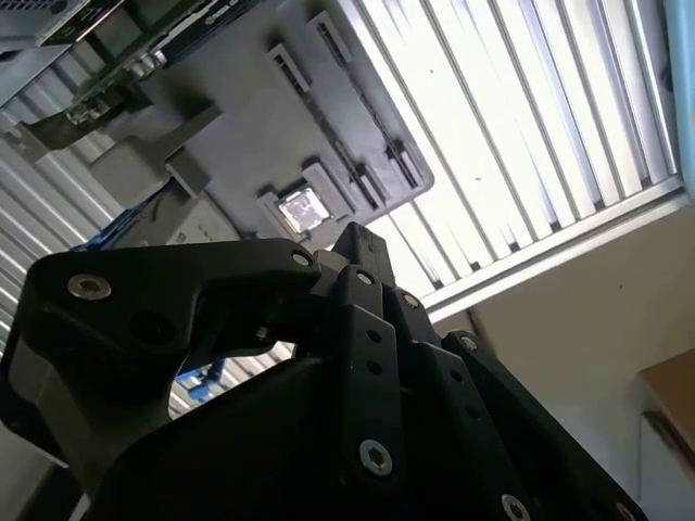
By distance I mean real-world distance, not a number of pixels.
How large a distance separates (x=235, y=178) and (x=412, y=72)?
166mm

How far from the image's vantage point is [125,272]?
0.258ft

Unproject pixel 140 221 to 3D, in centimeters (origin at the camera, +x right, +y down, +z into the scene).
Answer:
(-13.7, -2.5, 28.3)

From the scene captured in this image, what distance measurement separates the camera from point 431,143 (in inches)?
13.89

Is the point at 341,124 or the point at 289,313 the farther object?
the point at 341,124

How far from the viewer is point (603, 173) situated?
1.195 feet

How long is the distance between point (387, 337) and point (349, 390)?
0.023 m

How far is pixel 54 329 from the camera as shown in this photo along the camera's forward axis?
0.066 meters

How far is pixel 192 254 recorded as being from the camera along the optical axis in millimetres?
93

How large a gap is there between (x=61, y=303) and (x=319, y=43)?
0.953 feet

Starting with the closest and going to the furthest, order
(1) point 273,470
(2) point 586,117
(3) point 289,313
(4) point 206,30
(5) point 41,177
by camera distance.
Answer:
(1) point 273,470 < (3) point 289,313 < (4) point 206,30 < (2) point 586,117 < (5) point 41,177

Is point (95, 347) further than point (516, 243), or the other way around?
point (516, 243)

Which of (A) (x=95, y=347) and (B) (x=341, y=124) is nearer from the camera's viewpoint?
(A) (x=95, y=347)

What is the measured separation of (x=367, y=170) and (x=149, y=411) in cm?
30.4

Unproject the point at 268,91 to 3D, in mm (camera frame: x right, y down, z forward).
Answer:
(-59, -128, 325)

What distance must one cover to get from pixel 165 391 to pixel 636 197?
0.421 metres

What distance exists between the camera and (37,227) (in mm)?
399

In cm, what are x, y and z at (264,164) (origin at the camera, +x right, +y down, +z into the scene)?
(-6.8, -7.9, 35.6)

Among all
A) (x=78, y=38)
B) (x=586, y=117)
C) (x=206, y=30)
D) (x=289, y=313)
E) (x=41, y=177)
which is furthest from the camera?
(x=41, y=177)

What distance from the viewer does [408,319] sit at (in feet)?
0.372

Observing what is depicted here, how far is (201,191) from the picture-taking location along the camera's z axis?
361 millimetres

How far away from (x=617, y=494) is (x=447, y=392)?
0.119ft

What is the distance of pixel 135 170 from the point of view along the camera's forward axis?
21.8 centimetres
